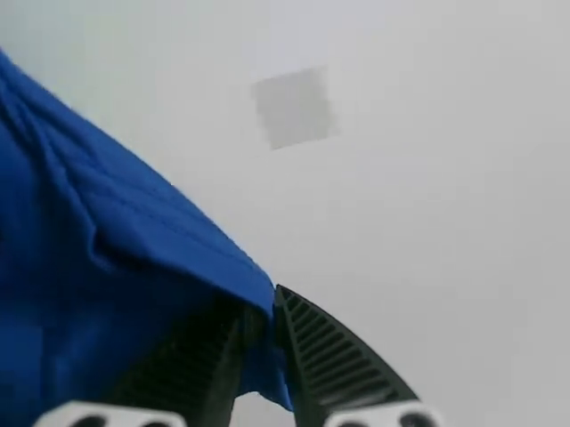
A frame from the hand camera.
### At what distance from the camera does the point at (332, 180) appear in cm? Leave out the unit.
31.0

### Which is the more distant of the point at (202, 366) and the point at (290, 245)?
point at (290, 245)

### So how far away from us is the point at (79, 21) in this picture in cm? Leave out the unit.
30.0

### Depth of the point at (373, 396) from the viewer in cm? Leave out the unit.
8.2

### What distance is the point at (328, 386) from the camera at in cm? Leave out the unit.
8.6

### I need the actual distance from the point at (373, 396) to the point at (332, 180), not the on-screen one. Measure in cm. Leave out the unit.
23.7

